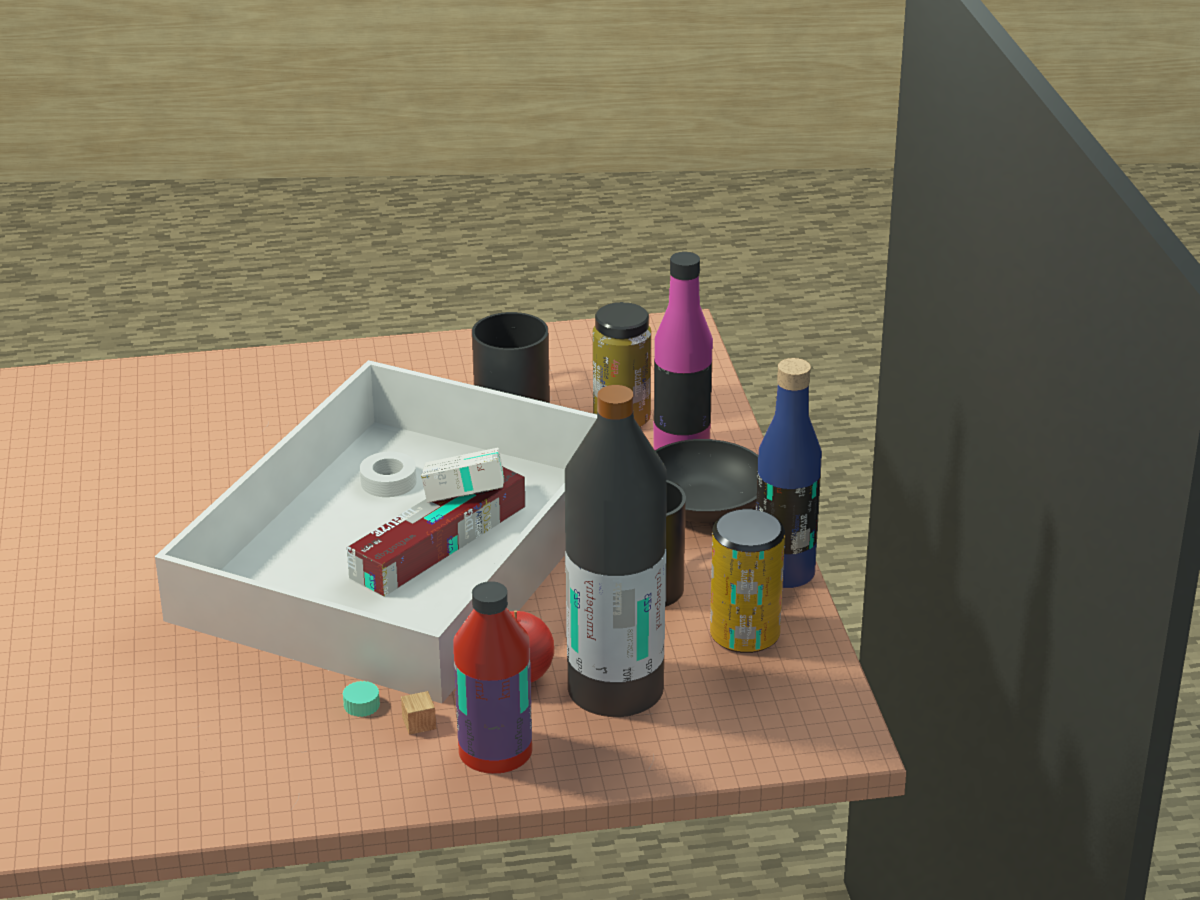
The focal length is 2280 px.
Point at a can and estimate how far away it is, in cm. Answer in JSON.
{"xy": [746, 580], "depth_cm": 207.3}
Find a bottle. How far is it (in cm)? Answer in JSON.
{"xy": [792, 472], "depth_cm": 213.7}
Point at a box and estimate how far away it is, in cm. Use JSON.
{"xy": [430, 534], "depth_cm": 221.7}
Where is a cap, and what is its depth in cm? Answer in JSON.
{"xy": [361, 698], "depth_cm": 204.4}
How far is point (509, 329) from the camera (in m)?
2.464
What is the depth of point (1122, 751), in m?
2.066
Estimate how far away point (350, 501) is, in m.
2.335
